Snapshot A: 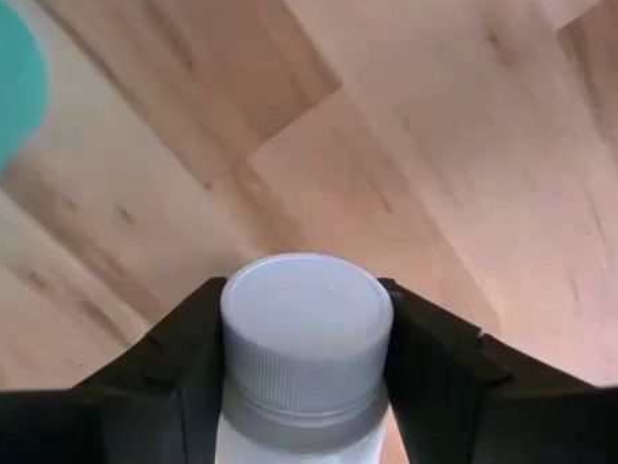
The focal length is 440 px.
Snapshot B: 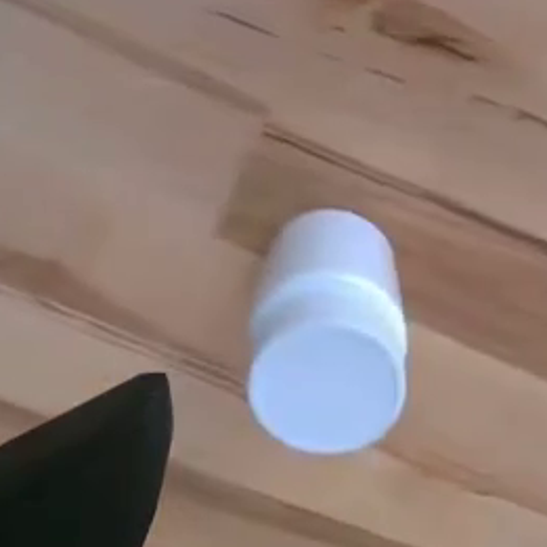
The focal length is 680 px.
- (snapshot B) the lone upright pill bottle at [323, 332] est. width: 37 mm
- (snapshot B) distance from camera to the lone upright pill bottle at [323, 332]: 148 mm
